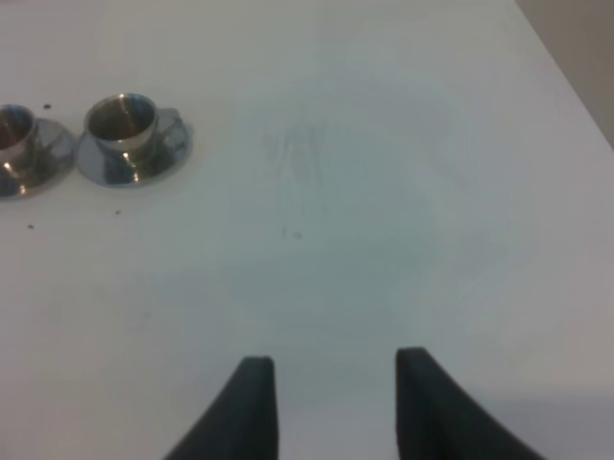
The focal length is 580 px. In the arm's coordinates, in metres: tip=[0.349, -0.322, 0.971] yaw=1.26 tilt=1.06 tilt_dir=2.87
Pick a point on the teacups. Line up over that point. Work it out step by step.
Teacups: pixel (130, 132)
Spot straight below the gripper: below the image
Error right in the image ≈ -0.164 m
Error up in the image ≈ 0.322 m
Image right, in the arm's axes = (cos(yaw), sin(yaw)) = (cos(1.26), sin(1.26)) = (0.306, 0.952)
Image up, in the arm's axes = (-sin(yaw), cos(yaw)) = (-0.952, 0.306)
Move = error right × image right + error up × image up = -0.164 × (0.306, 0.952) + 0.322 × (-0.952, 0.306) = (-0.357, -0.058) m
New position = tip + move = (0.349, -0.322) + (-0.357, -0.058) = (-0.008, -0.380) m
Distance to move = √((-0.357)² + (-0.058)²) = 0.362 m
Already lined up (within 0.02 m)? 0.362 ≥ 0.02, so no
